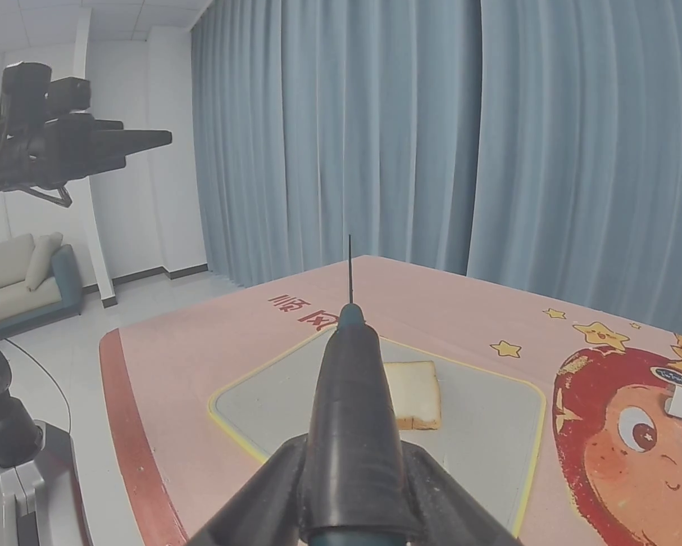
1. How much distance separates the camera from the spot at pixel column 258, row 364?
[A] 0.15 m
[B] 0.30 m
B
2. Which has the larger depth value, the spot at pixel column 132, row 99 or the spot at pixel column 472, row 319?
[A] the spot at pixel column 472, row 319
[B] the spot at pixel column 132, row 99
B
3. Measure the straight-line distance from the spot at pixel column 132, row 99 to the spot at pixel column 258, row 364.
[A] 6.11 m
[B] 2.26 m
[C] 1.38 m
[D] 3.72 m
D
